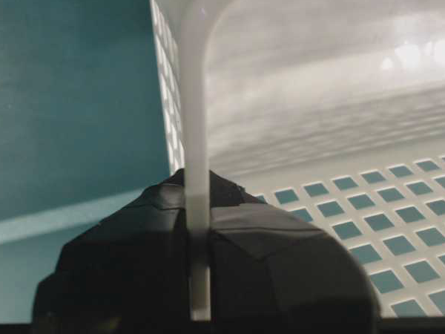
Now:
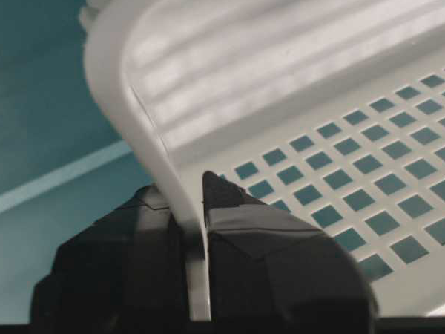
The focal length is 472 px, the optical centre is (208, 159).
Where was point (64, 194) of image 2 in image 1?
[70, 229]
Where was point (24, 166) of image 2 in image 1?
[23, 179]
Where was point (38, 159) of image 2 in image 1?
[47, 172]
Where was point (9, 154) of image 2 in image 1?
[5, 156]
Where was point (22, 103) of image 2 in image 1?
[47, 85]
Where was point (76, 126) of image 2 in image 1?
[118, 137]
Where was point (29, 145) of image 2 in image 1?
[39, 149]
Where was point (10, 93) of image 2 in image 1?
[31, 64]
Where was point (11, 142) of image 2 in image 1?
[13, 139]
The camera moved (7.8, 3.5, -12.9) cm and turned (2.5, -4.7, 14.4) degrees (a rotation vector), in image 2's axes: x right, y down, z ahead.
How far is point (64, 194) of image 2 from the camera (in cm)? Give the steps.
Same point in image 1: (70, 229)
Lens distortion: small
Without the rotation = (70, 229) rotated by (-2.5, 4.7, -14.4) degrees = (134, 276)
Disparity in y = 276 - 194 = 82 px
Pixels from centre = 276 - 159 = 117 px
Depth = (focal length × move down - pixels from centre × move ahead) / disparity = (472 × 3.5 - 117 × (-12.9)) / 82 = (1652 - (-1509.3)) / 82 = 3161.3 / 82 = 38.6 cm
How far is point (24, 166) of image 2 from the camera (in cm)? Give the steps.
Same point in image 1: (23, 179)
Lens distortion: small
Without the rotation = (23, 179) rotated by (-2.5, 4.7, -14.4) degrees = (78, 238)
Disparity in y = 238 - 166 = 72 px
Pixels from centre = 238 - 159 = 79 px
Depth = (focal length × move down - pixels from centre × move ahead) / disparity = (472 × 3.5 - 79 × (-12.9)) / 72 = (1652 - (-1019.1)) / 72 = 2671.1 / 72 = 37.1 cm
